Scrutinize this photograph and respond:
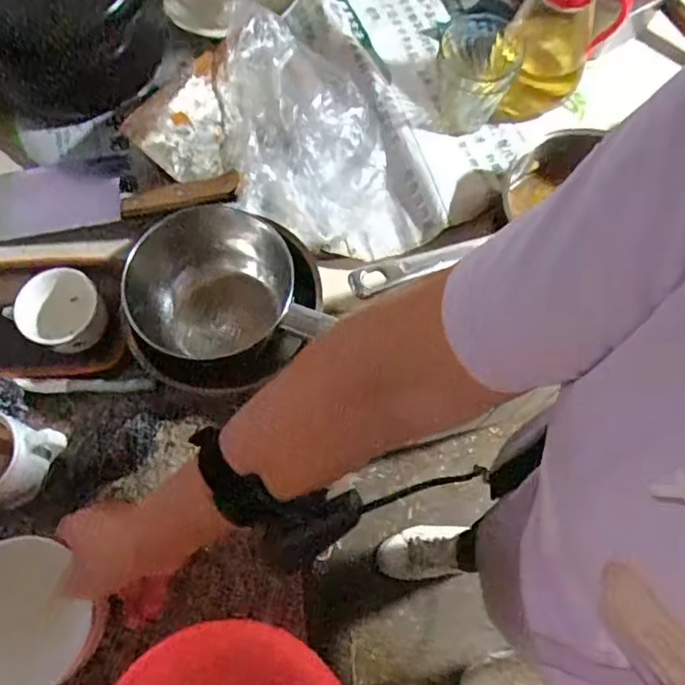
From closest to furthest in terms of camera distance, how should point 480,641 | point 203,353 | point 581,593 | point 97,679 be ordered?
point 581,593, point 97,679, point 203,353, point 480,641

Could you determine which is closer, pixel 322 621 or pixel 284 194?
pixel 284 194

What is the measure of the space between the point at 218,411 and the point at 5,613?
0.727 ft

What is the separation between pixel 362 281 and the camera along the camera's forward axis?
0.53m

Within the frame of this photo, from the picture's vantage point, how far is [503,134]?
68.4 centimetres

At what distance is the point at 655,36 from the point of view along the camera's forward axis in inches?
29.62

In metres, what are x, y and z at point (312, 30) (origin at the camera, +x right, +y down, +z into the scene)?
(-0.034, -0.357, 0.710)

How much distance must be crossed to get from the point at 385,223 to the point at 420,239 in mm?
40

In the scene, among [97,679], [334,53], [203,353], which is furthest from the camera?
[334,53]

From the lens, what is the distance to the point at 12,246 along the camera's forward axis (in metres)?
0.63

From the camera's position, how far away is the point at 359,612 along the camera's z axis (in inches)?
46.40

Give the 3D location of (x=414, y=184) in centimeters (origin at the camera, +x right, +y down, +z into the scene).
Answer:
(7.2, -15.8, 61.7)

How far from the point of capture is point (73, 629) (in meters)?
0.45

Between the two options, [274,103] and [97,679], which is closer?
[97,679]

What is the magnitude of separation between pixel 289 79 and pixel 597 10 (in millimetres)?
314

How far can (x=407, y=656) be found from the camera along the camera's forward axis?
1.15 meters

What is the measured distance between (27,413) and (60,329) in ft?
0.29

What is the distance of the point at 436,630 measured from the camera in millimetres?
1160

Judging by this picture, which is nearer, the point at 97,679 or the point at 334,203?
the point at 97,679

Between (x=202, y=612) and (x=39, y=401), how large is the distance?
0.24 metres

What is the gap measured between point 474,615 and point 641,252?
3.642ft

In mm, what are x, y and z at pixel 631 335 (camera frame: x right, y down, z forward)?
(99, -3, 212)

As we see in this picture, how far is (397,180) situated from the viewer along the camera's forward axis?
62.2 cm
